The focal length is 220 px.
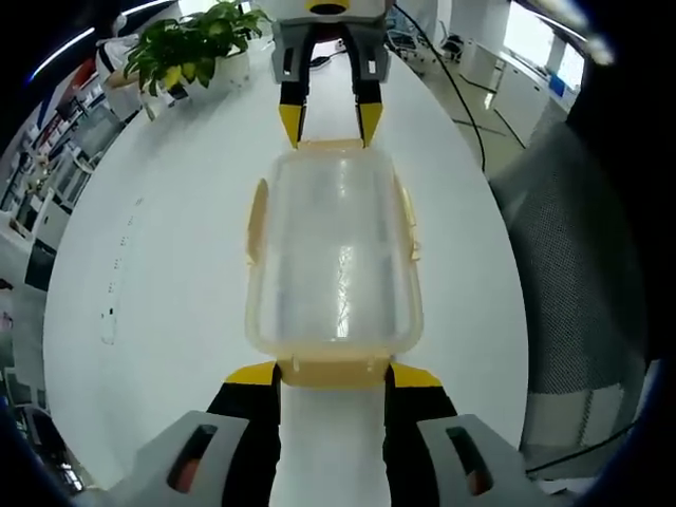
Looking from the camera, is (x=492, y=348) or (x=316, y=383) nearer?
(x=316, y=383)

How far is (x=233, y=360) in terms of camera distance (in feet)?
0.645

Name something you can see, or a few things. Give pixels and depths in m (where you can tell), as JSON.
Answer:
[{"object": "grey mesh chair", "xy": [576, 254]}, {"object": "clear plastic food container", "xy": [334, 259]}, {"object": "white table", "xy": [160, 275], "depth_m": 0.237}, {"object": "potted green plant", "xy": [191, 48]}]

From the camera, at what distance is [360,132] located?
18.2 centimetres

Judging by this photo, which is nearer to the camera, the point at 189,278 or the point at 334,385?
the point at 334,385

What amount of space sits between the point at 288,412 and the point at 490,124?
279.7 centimetres

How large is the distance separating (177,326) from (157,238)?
0.149m

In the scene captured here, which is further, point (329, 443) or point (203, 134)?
point (203, 134)

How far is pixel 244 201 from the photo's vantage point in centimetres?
27.1

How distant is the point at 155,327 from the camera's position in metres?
0.209

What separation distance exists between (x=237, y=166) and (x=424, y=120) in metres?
0.338

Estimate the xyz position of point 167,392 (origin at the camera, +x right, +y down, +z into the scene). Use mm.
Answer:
(-204, 160, 177)

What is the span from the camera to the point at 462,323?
0.201 meters

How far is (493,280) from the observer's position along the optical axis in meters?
0.216

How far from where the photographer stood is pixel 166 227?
0.266 metres

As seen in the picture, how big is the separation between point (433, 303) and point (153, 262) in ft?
1.206

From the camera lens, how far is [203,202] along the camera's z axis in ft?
0.909

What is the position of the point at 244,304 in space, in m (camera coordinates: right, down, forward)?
(-0.096, 0.046, 0.219)
